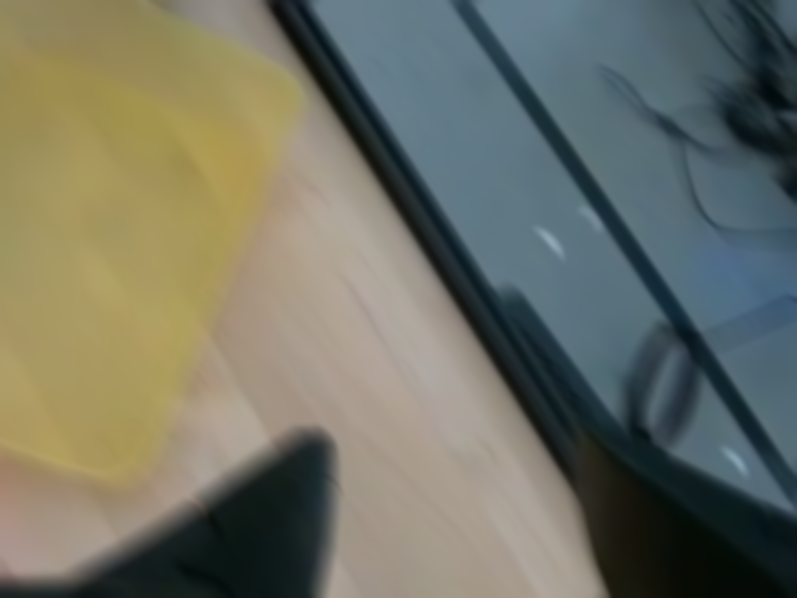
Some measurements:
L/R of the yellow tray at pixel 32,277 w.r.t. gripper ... Left
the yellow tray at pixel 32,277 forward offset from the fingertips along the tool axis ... 10 inches
